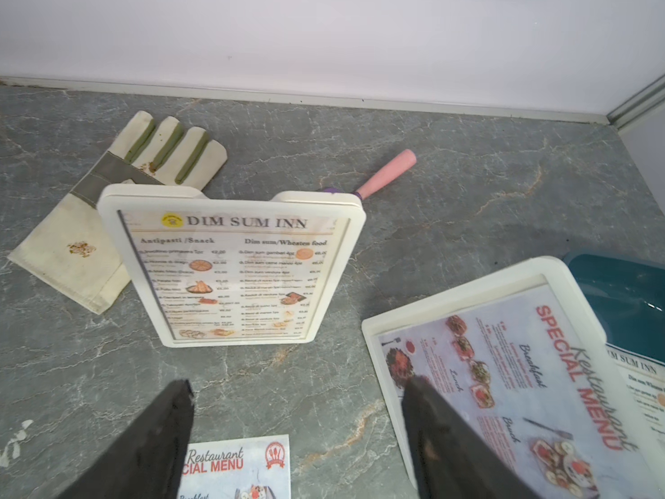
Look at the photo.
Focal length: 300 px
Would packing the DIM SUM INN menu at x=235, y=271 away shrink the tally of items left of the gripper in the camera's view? yes
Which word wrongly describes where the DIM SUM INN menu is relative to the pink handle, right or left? right
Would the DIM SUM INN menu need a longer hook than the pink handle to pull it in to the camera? no
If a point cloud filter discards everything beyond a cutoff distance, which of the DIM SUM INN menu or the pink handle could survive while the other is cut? the DIM SUM INN menu
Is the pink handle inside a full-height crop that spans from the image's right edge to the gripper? yes
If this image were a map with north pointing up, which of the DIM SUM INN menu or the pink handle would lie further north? the pink handle
